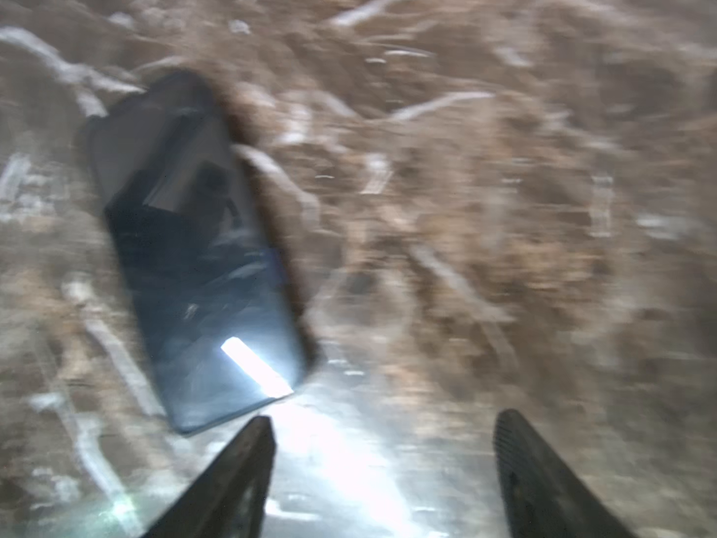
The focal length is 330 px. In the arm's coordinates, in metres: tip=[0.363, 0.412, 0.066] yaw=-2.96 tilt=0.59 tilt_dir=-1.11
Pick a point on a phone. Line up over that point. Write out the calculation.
Phone: at (203, 273)
Going straight down, the gripper lands at: (403, 377)
Offset right in the picture ≈ -0.090 m
Offset up in the picture ≈ 0.042 m
Picture right, in the arm's axes = (cos(yaw), sin(yaw)) = (cos(-2.96), sin(-2.96)) = (-0.984, -0.181)
Picture up, in the arm's axes = (-sin(yaw), cos(yaw)) = (0.181, -0.984)
Move = offset right × picture right + offset up × picture up = -0.090 × (-0.984, -0.181) + 0.042 × (0.181, -0.984) = (0.096, -0.025) m
Goal = tip + move = (0.363, 0.412) + (0.096, -0.025) = (0.459, 0.387) m
Length of the move = √(0.096² + (-0.025)²) = 0.099 m
Lined up to begin with (within 0.02 m)? 0.099 ≥ 0.02, so no
